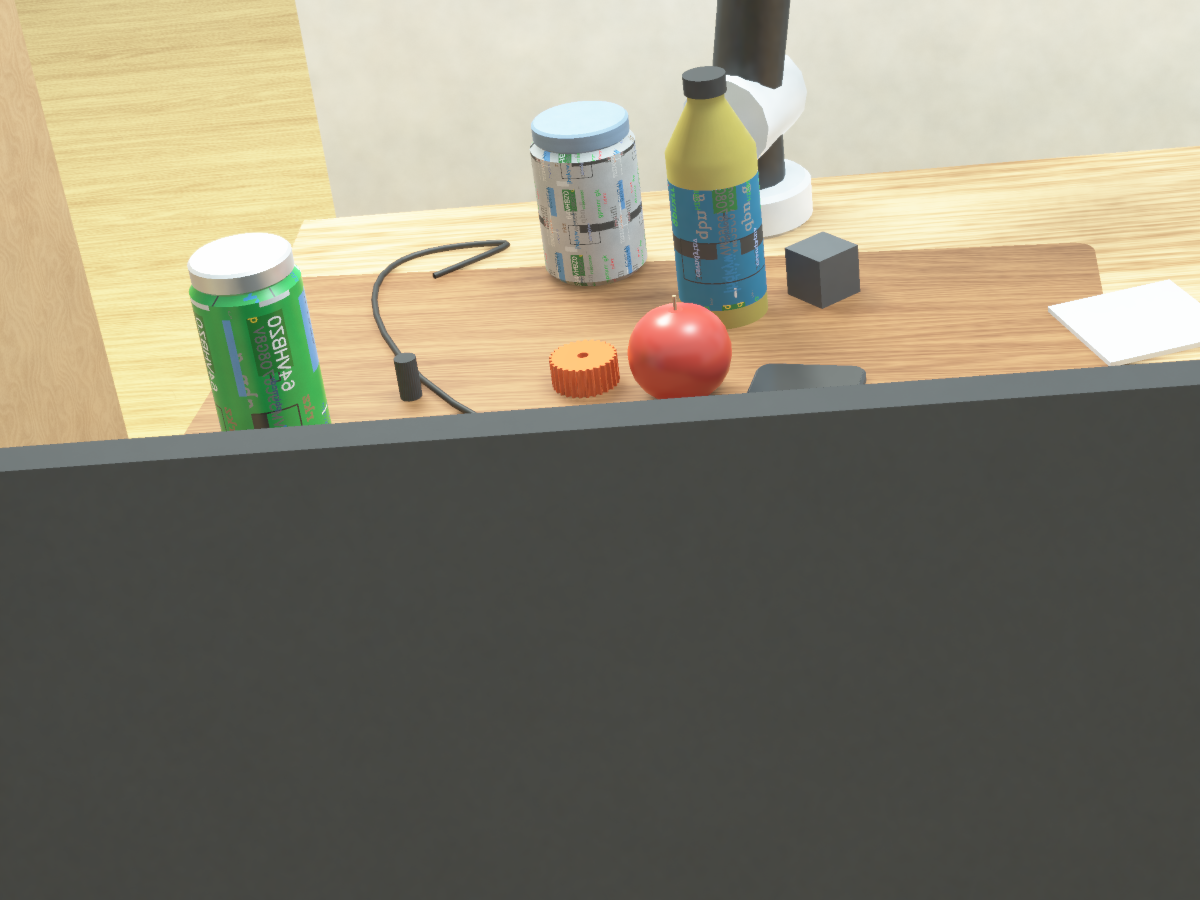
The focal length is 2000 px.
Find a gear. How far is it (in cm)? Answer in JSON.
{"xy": [584, 368], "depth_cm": 135.8}
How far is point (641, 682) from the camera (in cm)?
84.5
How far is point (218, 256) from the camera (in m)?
1.270
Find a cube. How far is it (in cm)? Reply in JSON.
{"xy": [822, 269], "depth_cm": 142.9}
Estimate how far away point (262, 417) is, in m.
1.288
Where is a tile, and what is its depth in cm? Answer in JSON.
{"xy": [1134, 322], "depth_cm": 136.5}
